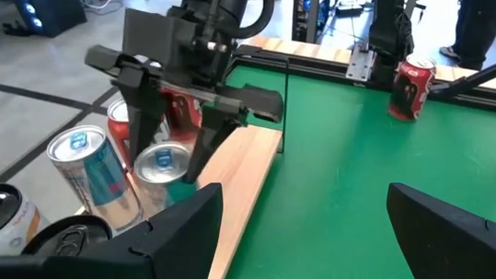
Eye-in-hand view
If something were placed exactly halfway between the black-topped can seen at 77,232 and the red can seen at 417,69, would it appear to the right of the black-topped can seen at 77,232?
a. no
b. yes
b.
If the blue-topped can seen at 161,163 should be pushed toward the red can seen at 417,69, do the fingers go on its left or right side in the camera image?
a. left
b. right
a.
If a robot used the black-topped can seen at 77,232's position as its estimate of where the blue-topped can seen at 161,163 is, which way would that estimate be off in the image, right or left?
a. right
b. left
b.
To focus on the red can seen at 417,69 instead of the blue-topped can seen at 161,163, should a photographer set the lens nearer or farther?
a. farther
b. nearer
a.
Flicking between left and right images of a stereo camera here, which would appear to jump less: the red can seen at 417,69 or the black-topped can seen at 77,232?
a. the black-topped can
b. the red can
b.
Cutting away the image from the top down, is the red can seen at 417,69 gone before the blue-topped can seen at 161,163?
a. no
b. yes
b.
